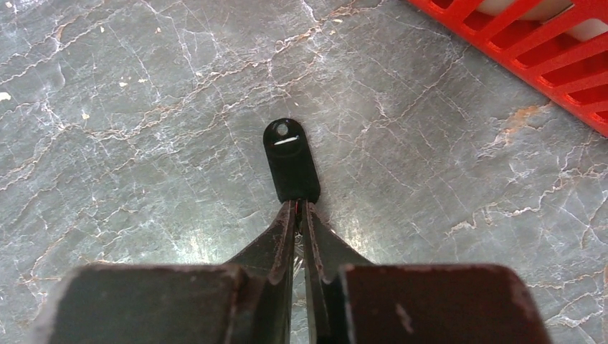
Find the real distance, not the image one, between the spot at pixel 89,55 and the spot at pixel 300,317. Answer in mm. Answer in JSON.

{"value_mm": 177}

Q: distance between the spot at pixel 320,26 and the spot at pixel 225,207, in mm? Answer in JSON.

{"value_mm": 108}

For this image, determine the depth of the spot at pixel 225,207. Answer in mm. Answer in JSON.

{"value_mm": 157}

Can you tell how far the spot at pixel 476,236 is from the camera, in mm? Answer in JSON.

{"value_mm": 155}

